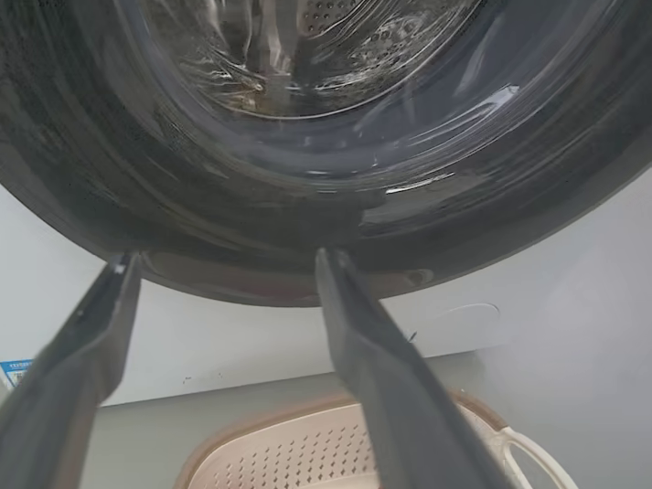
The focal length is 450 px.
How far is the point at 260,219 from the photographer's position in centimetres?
32.9

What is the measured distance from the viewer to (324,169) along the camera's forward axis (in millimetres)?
347

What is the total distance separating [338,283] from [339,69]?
0.283 meters

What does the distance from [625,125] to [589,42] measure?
7.1cm

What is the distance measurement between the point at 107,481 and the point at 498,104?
52.7cm

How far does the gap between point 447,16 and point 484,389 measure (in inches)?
18.82

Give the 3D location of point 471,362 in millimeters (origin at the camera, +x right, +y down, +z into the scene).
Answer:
(197, 162, 665)

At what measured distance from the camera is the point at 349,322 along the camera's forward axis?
84 mm

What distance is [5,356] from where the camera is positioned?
37.9 cm

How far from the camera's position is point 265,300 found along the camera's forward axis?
367mm

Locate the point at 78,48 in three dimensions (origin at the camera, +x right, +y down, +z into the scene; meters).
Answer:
(-0.129, -0.104, 0.214)

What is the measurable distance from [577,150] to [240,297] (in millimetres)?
276

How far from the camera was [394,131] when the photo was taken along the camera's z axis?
0.363 m

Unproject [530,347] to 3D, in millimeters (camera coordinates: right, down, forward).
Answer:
(290, 148, 705)

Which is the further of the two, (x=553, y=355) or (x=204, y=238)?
(x=553, y=355)

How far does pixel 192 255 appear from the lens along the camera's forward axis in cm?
31.9

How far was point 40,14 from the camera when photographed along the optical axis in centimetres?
19.3

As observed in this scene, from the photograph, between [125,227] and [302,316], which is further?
[302,316]

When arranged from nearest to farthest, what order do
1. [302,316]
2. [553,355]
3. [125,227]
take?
[125,227] < [302,316] < [553,355]

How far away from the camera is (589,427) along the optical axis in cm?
62.5

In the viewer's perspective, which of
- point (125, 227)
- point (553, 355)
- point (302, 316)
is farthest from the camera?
point (553, 355)

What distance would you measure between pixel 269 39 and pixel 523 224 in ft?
0.813
